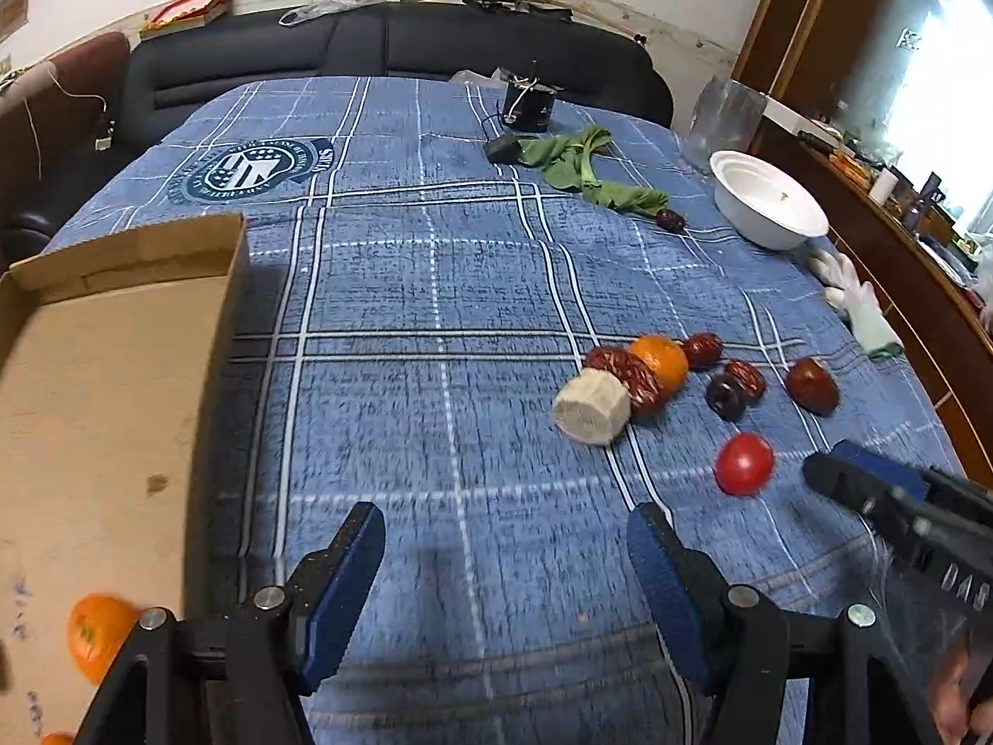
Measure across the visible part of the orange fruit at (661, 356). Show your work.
True span ~ 3.2 cm
Edge pixels: (643, 336), (684, 382)
Apparent span = sqrt((684 - 643)**2 + (382 - 336)**2) = 62 px
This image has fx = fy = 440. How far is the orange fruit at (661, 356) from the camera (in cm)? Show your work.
Distance = focal length * true span / apparent span = 440 * 3.2 / 62 = 22.7 cm
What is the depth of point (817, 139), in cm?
67.7
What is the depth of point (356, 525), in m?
0.101
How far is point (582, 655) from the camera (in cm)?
13.5
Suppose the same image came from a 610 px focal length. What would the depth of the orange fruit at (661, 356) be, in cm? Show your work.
Distance = focal length * true span / apparent span = 610 * 3.2 / 62 = 31.5 cm
